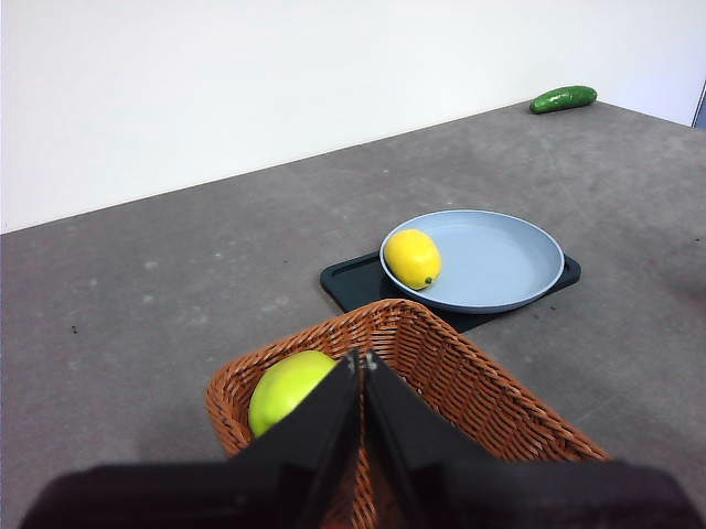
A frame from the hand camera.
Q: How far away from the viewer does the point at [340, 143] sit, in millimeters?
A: 892 millimeters
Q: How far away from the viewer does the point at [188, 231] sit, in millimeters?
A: 677 millimeters
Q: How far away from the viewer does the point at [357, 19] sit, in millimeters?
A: 794 millimeters
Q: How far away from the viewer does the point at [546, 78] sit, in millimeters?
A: 1056 millimeters
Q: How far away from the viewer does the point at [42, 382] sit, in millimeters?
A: 461 millimeters
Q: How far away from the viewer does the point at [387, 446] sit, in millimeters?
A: 89 millimeters
